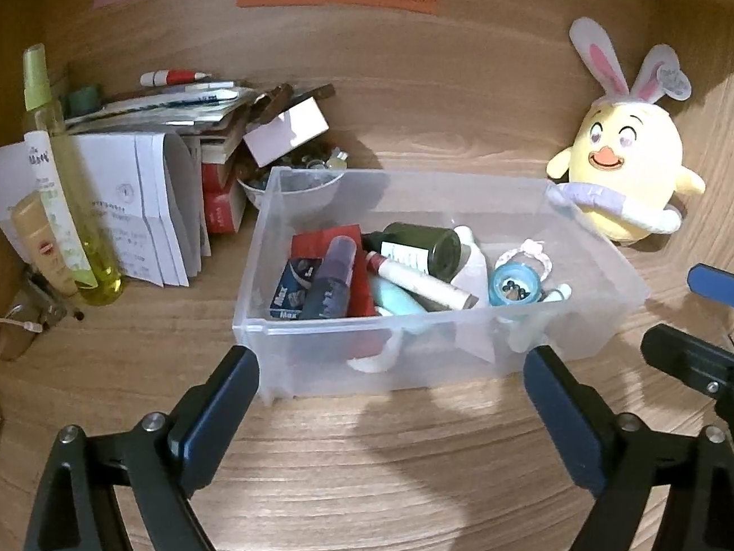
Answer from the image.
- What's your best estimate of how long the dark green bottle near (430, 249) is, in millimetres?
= 62
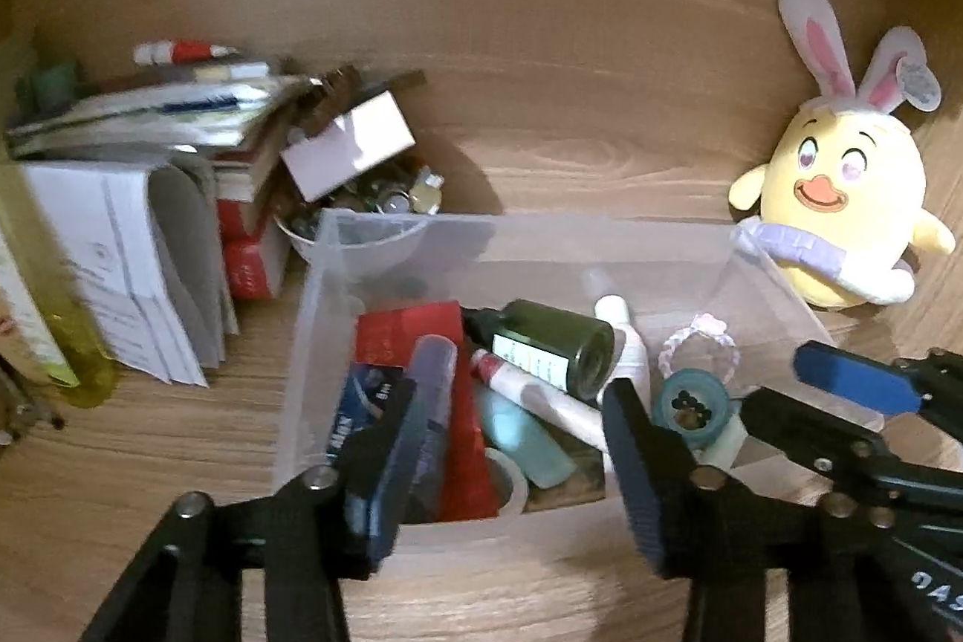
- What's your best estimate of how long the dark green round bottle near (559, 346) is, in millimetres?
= 67
